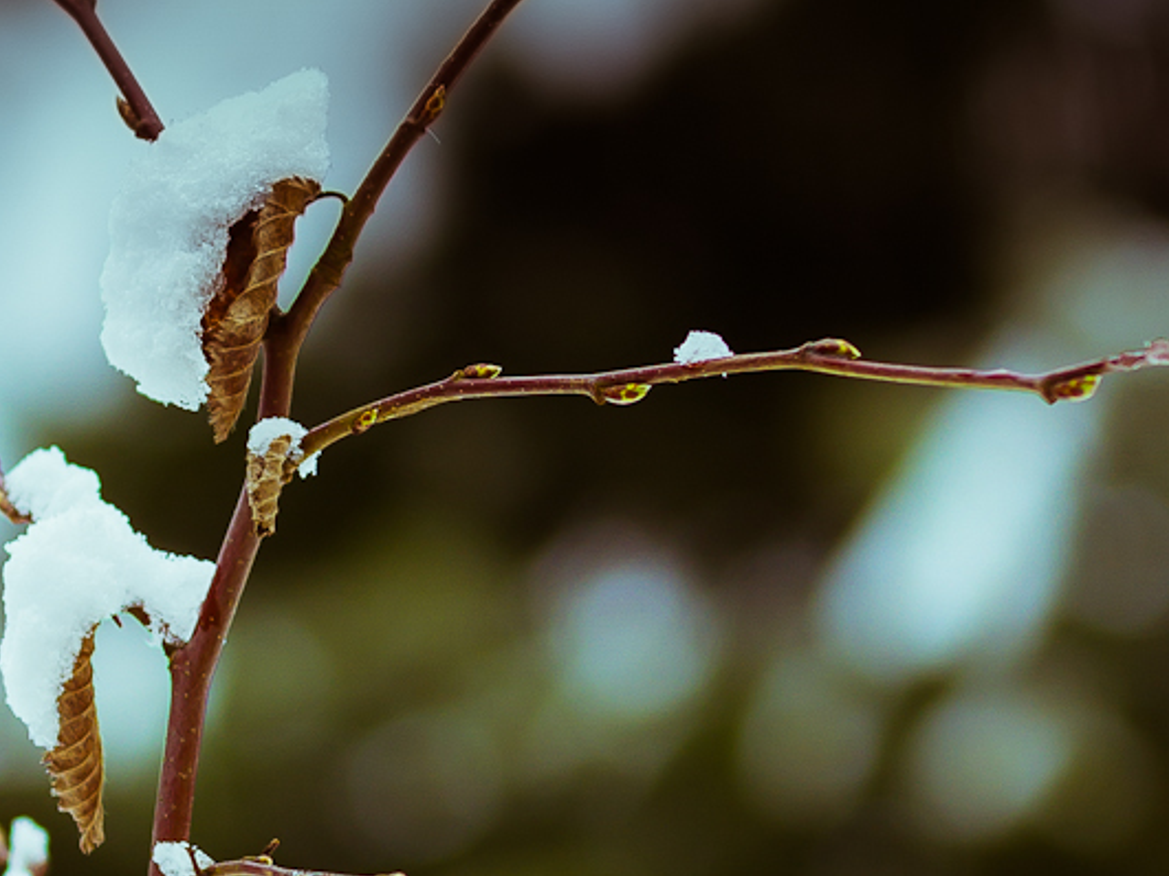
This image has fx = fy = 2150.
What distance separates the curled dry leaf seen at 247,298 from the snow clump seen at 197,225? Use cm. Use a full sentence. The distance of the curled dry leaf seen at 247,298 from the snow clump seen at 197,225 is about 1.2 cm.
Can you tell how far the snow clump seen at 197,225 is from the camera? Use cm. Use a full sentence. The snow clump seen at 197,225 has a depth from the camera of 27.1 cm.
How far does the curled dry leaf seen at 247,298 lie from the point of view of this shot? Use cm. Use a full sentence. The estimated depth of the curled dry leaf seen at 247,298 from the camera is 26.9 cm.
